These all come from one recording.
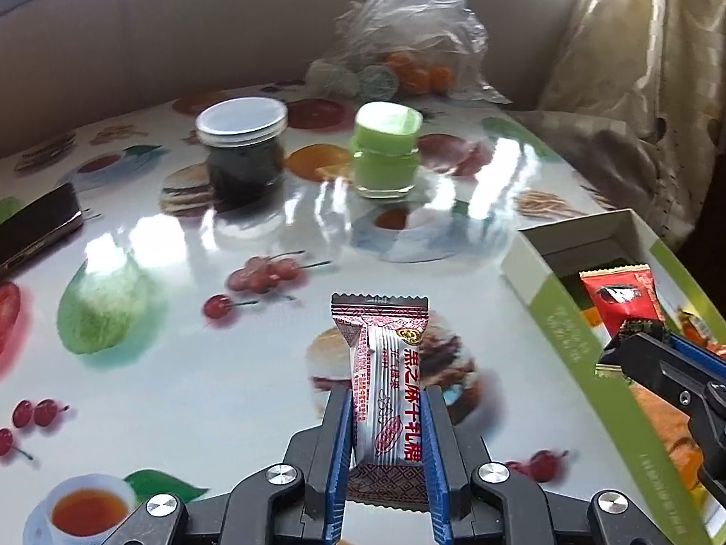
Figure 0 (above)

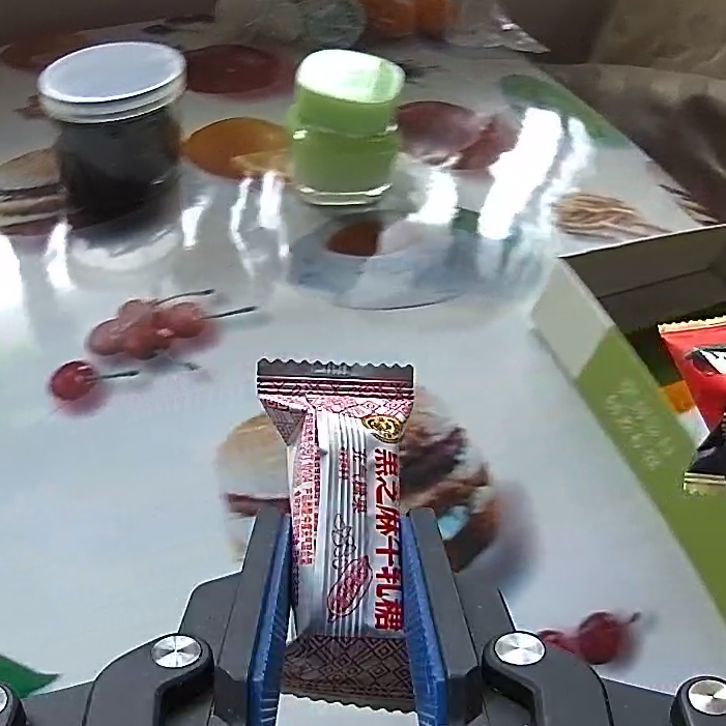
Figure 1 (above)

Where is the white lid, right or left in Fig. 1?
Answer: left
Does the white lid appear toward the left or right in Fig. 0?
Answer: left
